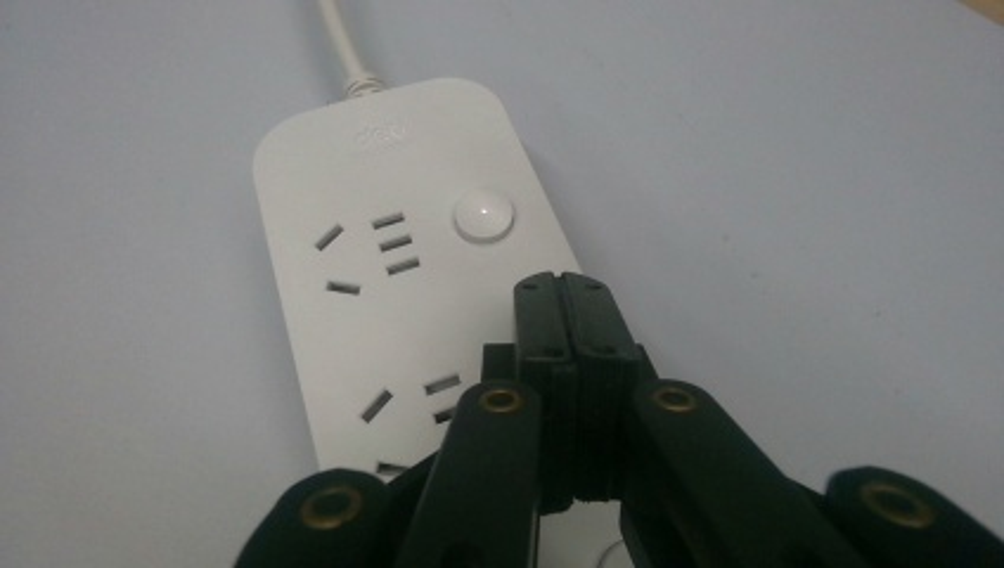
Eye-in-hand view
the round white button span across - 0.6 in
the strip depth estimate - 4.6 in
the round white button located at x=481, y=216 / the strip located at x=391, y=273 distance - 1.0 in
